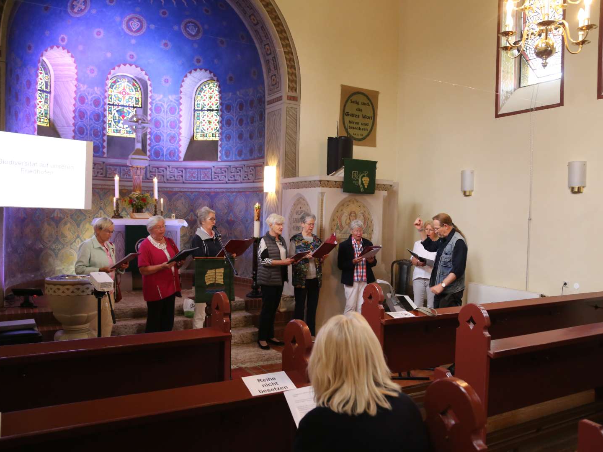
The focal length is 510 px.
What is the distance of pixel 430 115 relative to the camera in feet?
24.7

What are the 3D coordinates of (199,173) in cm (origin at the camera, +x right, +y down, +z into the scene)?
(-177, -90, 883)

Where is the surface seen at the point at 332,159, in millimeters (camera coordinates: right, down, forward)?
(440, -938, 7117)

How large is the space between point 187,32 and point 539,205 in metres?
6.17

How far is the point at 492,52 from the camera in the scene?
661 cm

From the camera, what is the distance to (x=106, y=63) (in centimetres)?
839

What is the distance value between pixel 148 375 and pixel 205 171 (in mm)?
6245

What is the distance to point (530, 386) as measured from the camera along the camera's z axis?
123 inches

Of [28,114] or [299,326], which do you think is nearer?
[299,326]

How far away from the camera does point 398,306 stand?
394 cm

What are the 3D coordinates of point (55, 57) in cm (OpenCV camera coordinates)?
(-380, -261, 791)

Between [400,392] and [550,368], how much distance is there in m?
2.08

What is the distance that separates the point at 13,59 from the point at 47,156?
191 cm

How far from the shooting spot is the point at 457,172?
23.2 feet

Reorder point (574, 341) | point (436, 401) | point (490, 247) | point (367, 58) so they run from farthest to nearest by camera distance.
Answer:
point (367, 58) > point (490, 247) > point (574, 341) > point (436, 401)

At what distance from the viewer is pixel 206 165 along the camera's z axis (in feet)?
28.9

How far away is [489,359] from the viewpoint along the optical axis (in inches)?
111

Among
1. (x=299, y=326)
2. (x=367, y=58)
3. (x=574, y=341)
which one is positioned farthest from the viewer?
(x=367, y=58)

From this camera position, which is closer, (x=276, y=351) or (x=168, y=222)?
(x=276, y=351)

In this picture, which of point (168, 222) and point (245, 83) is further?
point (245, 83)

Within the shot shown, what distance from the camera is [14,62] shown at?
21.4ft

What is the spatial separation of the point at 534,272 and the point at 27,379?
5.38m

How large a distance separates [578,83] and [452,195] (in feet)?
7.03
